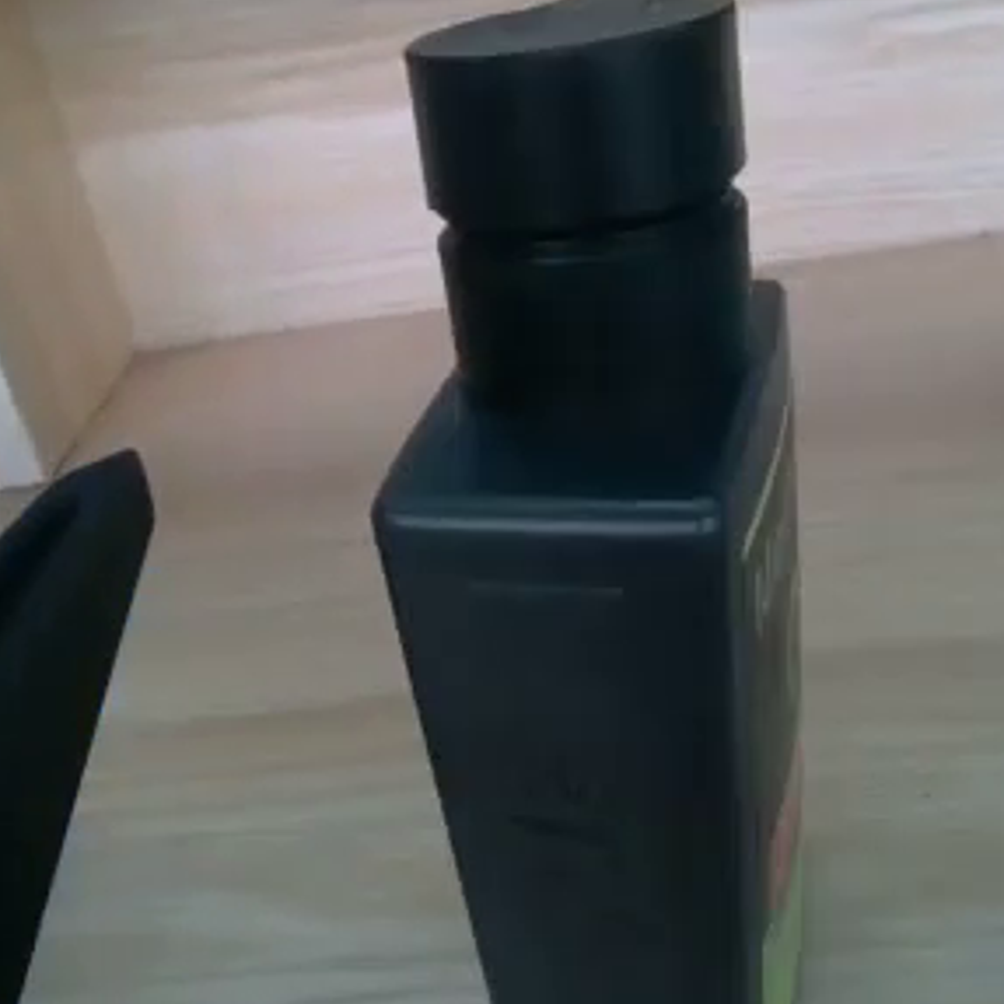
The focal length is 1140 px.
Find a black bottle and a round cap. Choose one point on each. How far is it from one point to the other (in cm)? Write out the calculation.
Black bottle: pixel (589, 484), depth: about 10.4 cm
Round cap: pixel (575, 92), depth: about 9.5 cm
Difference across the image: about 3.3 cm
Depth difference = 10.4 - 9.5 = 0.9 cm
Total distance = sqrt(difference across the image^2 + depth difference^2) = sqrt(3.3^2 + 0.9^2) = 3.4 cm
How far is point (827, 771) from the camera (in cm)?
21.4
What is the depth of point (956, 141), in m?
0.40
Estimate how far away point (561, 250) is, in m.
0.10
